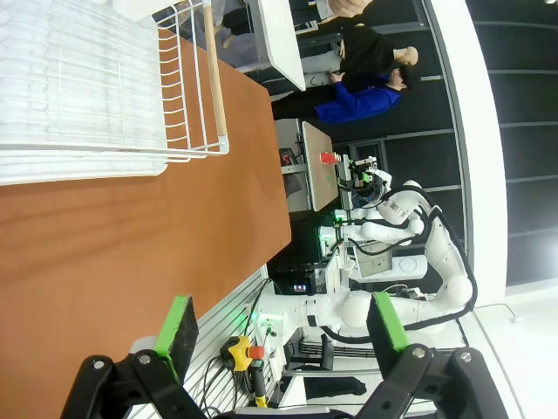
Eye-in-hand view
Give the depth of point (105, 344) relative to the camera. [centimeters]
Depth: 35.5 cm.

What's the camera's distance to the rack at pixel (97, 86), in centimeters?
Looks like 38.5 cm.

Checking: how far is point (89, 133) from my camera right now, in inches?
About 14.7 in from the camera.

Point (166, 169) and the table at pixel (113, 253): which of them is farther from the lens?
Point (166, 169) is deeper.

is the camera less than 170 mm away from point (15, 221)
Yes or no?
no

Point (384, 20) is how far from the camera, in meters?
Its depth is about 4.209 m.

